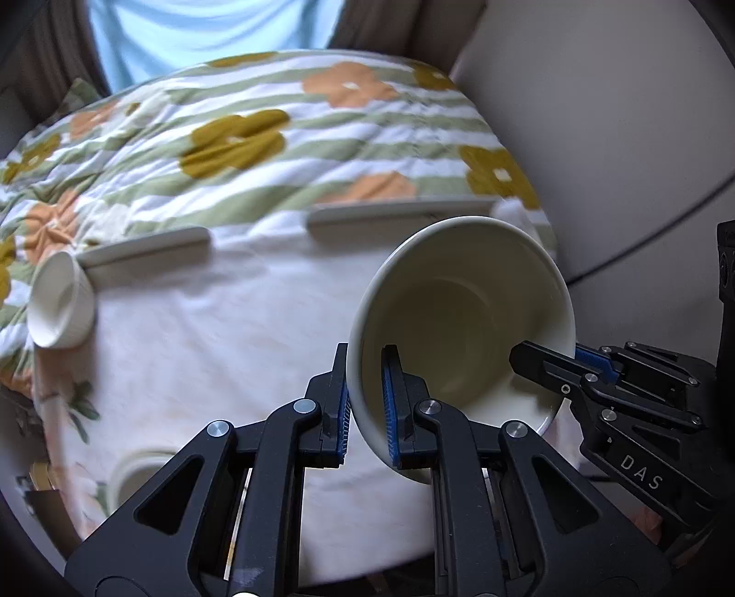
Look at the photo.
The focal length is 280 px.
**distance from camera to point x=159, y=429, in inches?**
Around 7.0 inches.

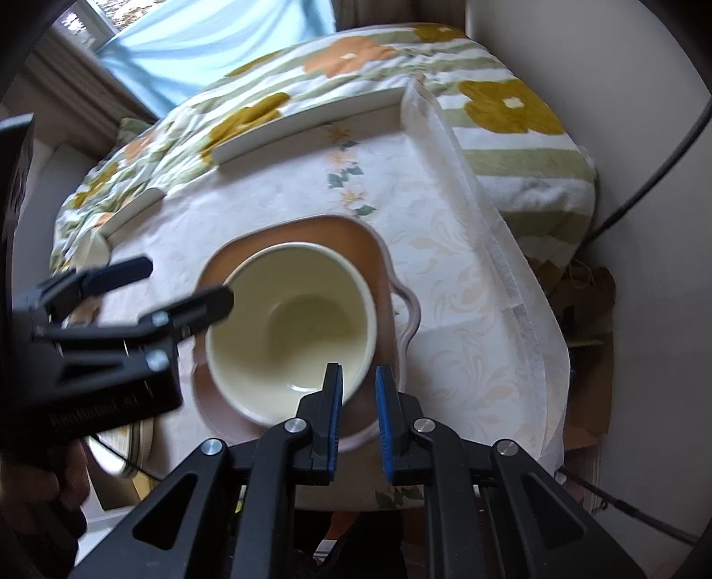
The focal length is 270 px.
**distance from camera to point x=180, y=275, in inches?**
Around 10.1 inches.

